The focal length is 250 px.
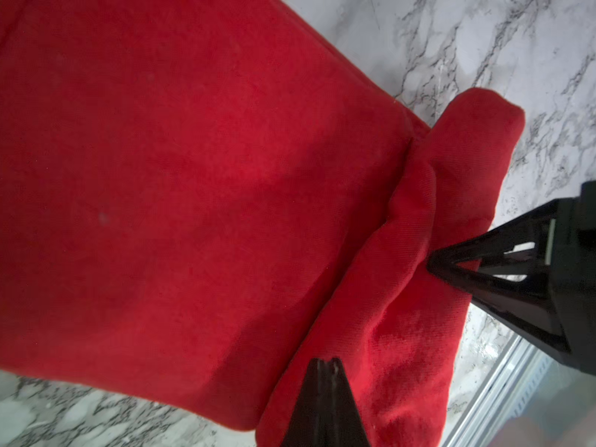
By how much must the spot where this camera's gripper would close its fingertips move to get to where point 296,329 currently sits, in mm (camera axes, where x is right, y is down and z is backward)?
(-9, 10, -61)

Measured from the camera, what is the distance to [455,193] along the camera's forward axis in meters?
0.14

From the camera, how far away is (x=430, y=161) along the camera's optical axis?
0.481ft

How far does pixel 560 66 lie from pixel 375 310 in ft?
1.29

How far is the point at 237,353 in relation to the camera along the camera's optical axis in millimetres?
150

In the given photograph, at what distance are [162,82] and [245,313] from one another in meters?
0.12

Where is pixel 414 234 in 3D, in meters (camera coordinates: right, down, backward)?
(0.066, 0.006, -0.136)

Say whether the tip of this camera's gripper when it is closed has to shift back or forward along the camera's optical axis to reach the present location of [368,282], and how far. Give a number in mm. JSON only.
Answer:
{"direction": "forward", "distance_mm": 41}

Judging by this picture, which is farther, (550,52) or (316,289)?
(550,52)

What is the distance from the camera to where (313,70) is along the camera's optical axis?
150 millimetres

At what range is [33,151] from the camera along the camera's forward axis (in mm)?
116

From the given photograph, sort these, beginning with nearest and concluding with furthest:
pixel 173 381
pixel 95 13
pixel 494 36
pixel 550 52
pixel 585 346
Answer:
pixel 585 346 < pixel 95 13 < pixel 173 381 < pixel 494 36 < pixel 550 52

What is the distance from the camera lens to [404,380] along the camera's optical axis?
12.9 cm

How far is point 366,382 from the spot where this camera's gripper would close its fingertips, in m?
0.05

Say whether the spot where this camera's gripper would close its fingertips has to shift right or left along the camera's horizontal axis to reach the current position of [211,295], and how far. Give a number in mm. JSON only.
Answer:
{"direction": "left", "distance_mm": 56}

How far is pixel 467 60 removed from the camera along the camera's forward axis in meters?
0.23

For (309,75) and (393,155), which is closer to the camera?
(309,75)

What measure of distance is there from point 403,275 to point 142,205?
138 millimetres

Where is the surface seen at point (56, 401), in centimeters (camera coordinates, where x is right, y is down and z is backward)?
(-13.0, 9.0, -14.6)

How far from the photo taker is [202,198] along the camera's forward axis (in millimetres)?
138

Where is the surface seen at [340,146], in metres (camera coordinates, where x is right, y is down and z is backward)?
(0.029, -0.047, -0.162)

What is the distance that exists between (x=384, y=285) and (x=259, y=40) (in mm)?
140

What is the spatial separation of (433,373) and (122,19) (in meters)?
0.22

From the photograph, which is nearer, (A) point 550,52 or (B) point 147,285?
(B) point 147,285

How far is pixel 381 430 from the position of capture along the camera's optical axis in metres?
0.13

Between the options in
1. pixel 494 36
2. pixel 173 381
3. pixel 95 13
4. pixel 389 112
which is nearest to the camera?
pixel 95 13

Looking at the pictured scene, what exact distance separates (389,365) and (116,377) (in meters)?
0.14
